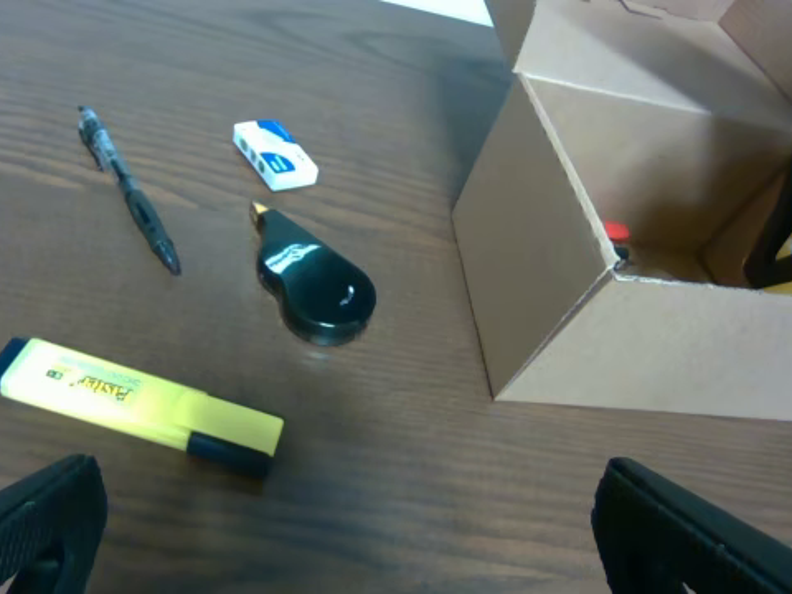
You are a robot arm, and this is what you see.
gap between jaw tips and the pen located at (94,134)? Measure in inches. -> 11 in
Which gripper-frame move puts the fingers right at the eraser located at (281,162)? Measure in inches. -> 2 in left, 0 in up and 10 in forward
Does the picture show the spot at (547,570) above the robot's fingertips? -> no
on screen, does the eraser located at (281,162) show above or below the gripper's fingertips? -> above
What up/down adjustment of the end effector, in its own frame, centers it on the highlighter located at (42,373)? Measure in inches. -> 2 in down
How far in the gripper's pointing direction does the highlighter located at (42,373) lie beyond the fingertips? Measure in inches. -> 4 in
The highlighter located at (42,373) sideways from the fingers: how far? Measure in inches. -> 5 in left
